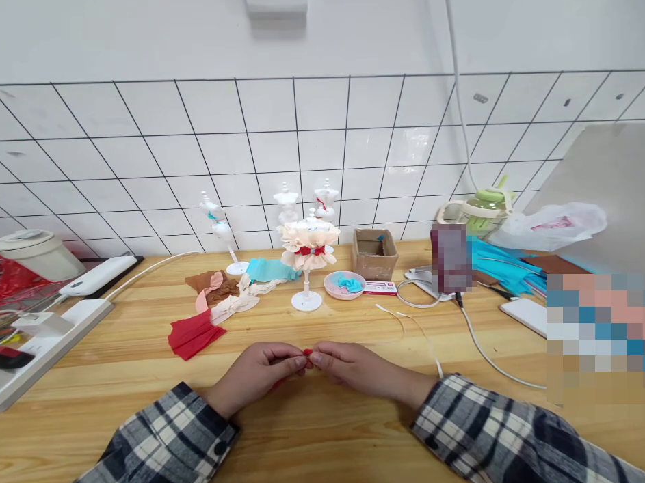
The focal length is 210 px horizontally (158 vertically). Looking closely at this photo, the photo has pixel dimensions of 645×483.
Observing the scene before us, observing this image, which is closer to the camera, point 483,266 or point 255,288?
point 255,288

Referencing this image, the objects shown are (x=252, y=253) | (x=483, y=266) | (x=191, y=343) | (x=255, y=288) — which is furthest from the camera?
(x=252, y=253)

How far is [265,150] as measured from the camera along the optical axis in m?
0.45

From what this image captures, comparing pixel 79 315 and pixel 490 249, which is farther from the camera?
pixel 490 249

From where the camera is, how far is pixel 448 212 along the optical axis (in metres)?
0.66

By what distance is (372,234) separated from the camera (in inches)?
22.78

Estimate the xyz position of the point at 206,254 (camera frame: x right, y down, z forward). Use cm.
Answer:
(-34.7, 5.3, 61.7)

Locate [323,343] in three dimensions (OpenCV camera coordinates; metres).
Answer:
(0.001, 0.192, 0.299)

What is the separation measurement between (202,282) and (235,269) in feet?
0.29

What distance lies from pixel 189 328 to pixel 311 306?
222 mm

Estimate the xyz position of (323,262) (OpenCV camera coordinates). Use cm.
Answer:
(0.0, 4.4, 34.5)

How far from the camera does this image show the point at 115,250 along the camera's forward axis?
0.57 m

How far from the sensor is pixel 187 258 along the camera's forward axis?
59.4 cm

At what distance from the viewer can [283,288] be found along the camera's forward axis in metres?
0.48

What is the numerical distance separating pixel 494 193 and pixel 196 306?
724 mm

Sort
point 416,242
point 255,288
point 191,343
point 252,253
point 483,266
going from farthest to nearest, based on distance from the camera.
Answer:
point 416,242 > point 252,253 > point 483,266 > point 255,288 > point 191,343

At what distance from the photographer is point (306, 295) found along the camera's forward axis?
17.59 inches

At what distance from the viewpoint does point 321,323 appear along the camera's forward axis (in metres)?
0.39

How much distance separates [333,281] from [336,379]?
0.24 m

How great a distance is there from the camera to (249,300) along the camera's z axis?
0.42 meters

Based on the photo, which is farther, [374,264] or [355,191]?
[355,191]

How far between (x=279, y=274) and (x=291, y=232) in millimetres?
253

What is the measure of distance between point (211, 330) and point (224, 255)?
32.2cm
